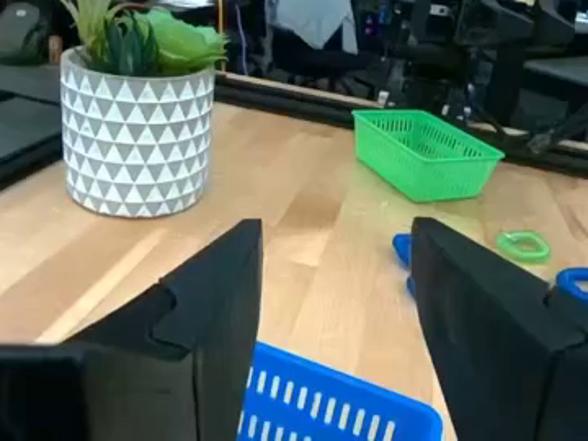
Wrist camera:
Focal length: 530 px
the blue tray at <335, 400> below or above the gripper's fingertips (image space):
Below
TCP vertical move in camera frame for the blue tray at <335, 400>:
Down
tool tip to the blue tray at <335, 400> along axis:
89 millimeters
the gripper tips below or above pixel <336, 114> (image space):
Below
